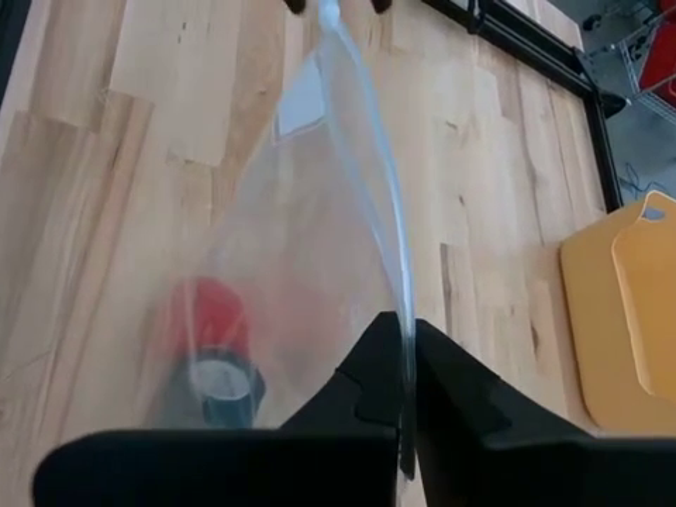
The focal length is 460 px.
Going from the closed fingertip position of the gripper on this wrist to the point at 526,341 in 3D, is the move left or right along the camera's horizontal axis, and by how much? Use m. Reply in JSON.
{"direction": "right", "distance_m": 0.187}

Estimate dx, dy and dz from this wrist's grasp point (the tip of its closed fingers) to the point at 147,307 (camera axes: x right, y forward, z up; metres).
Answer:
(-0.139, 0.190, -0.015)

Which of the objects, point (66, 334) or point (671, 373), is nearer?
point (66, 334)

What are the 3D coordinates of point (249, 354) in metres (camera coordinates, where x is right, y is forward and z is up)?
(-0.057, 0.298, -0.065)

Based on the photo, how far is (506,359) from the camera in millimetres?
458

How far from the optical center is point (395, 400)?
0.215ft

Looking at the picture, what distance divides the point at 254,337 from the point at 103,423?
97 mm

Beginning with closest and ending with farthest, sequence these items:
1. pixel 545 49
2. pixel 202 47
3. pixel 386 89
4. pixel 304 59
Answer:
pixel 202 47
pixel 304 59
pixel 386 89
pixel 545 49

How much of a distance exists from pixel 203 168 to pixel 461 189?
0.919ft

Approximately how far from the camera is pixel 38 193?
0.937 ft

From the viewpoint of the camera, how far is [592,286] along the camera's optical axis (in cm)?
50.5

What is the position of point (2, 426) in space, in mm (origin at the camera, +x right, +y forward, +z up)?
(-176, 246, -91)

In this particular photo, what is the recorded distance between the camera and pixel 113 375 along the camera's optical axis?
10.95 inches

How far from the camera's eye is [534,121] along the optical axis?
0.621m

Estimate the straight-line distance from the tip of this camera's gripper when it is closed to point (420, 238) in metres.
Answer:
0.342

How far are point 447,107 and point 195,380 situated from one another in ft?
1.327

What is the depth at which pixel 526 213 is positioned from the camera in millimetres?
550

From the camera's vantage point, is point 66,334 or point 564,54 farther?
point 564,54

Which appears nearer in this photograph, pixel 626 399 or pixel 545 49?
pixel 626 399

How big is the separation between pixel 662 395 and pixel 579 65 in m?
0.511

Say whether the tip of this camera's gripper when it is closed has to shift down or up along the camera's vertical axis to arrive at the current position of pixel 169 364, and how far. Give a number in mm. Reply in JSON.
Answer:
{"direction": "down", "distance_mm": 51}

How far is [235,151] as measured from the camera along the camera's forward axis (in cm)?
36.5

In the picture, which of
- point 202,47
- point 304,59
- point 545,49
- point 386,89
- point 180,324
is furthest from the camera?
point 545,49

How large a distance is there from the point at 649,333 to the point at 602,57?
111.78 inches

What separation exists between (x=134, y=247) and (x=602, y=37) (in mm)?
3441

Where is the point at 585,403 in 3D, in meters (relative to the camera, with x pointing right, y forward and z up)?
(0.285, 0.505, -0.173)

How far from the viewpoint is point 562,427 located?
2.31 inches
